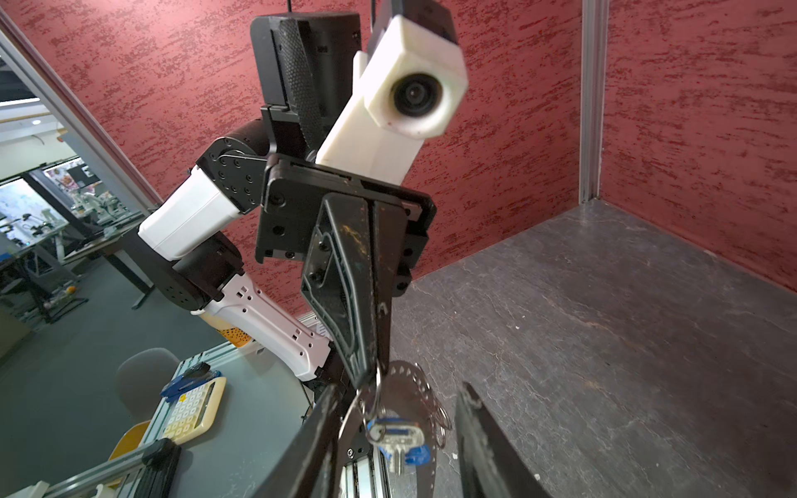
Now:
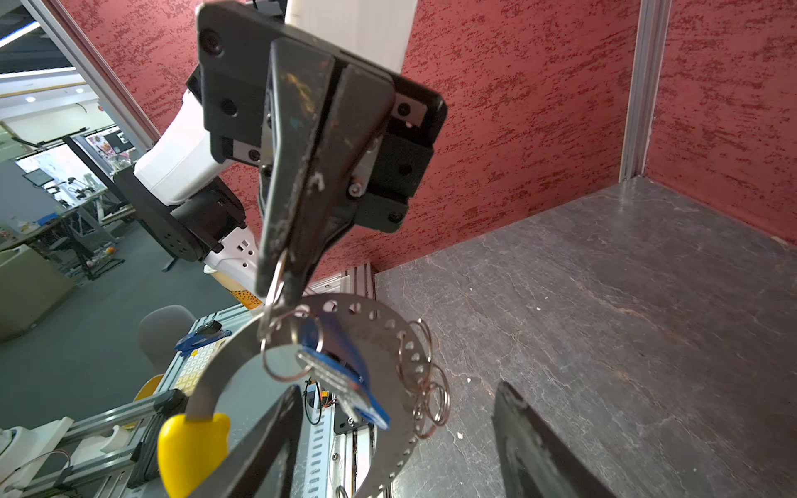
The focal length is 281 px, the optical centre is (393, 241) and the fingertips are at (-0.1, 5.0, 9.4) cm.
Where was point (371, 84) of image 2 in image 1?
[392, 215]
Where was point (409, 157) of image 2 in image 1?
[412, 244]
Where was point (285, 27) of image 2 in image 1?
[320, 169]
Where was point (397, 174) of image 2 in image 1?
[403, 256]
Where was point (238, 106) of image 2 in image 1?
[286, 229]
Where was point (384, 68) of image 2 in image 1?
[391, 186]
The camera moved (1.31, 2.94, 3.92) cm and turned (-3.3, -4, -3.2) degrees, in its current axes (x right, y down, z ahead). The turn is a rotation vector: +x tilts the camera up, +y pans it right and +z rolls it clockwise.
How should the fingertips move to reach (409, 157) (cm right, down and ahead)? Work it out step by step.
Match in image 1: (412, 244)
Lens distortion: small, but non-square pixels can throw off triangulation
Estimated depth ~ 13.8 cm
Right of the camera ~ 0.8 cm
Down from the camera ~ -3.9 cm
Offset = (right, down, depth) - fingertips = (0.8, -3.9, 13.8) - (-0.1, 5.0, 9.4) = (0.9, -8.9, 4.4) cm
Between the fingers? no
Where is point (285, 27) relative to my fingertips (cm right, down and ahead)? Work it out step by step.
Match in image 1: (320, 169)
Lens distortion: small
Without the rotation = (320, 169) rotated by (3.3, 4, 3.2) degrees = (344, 149)
Parallax in y = 149 - 27 = 122 px
Pixels from centre = 149 - 241 = -92 px
Depth = (focal length * move down - pixels from centre * move ahead) / parallax = (281 * 2.94 - (-92) * 3.92) / 122 = (826.14 - (-360.64)) / 122 = 1186.78 / 122 = 9.7 cm
Right of the camera ~ -3.8 cm
Down from the camera ~ -7.0 cm
Offset = (right, down, depth) - fingertips = (-3.8, -7.0, 9.7) - (-0.1, 5.0, 9.4) = (-3.7, -12.0, 0.3) cm
Between the fingers? no
